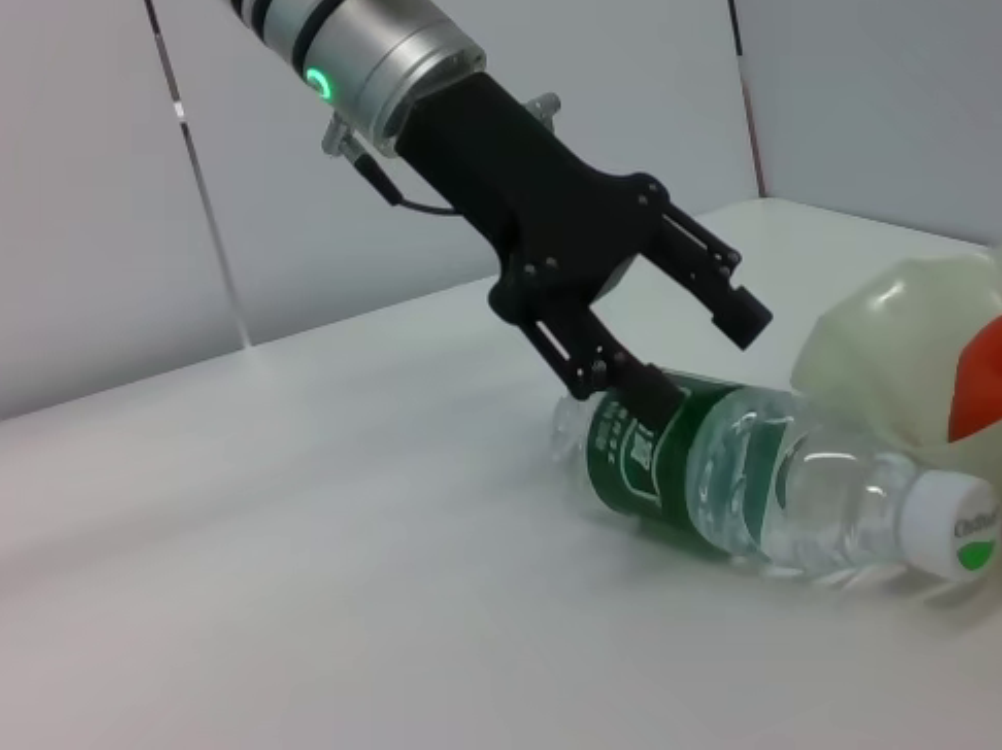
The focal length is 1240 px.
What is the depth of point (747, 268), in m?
0.798
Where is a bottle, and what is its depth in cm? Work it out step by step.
Position in the image: (786, 483)
Endpoints: (756, 559), (798, 396)
Size in the image = √((798 - 756)² + (559 - 396)²) = 168 px
Physical size ≈ 5.8 cm
Distance = focal length · physical size / size in the image = 1240 · 5.8 / 168 = 42.8 cm
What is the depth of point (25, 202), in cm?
79.7
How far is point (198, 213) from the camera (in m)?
0.837
